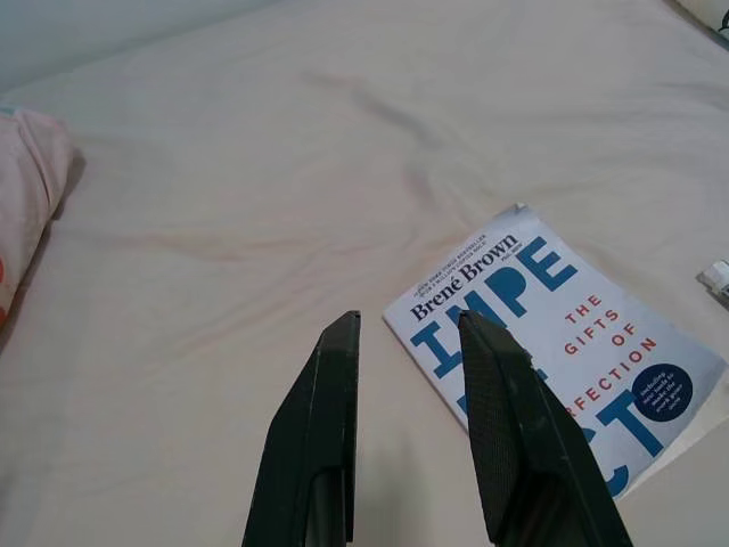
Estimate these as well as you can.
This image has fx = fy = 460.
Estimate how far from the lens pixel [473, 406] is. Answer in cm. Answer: Its depth is about 9.6 centimeters.
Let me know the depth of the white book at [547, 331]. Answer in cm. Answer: Roughly 31.9 centimeters.
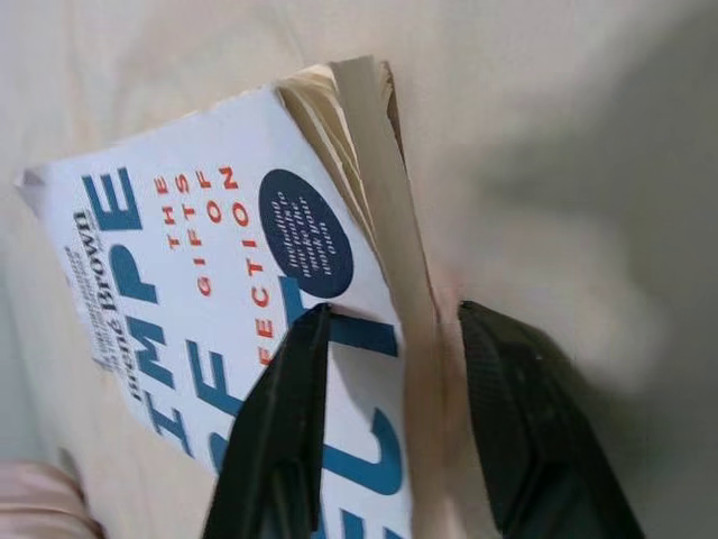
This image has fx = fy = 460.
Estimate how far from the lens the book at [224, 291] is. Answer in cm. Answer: Its depth is about 13.8 centimeters.
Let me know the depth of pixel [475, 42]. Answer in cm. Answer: Roughly 8.6 centimeters.
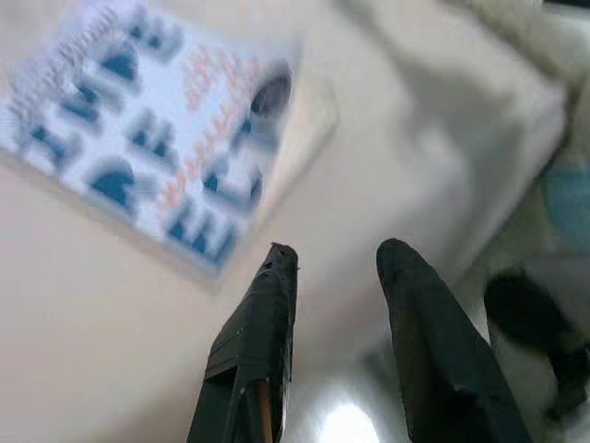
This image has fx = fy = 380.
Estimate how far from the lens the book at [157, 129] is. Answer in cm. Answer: Its depth is about 23.2 centimeters.
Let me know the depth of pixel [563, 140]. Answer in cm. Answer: Roughly 34.0 centimeters.
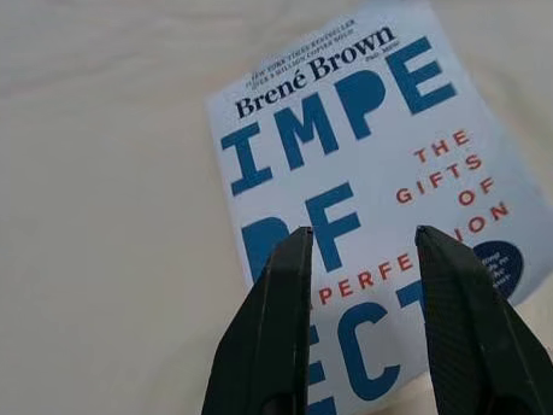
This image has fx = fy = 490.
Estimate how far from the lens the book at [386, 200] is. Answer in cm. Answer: Its depth is about 22.4 centimeters.
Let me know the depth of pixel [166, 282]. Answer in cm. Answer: Roughly 26.0 centimeters.
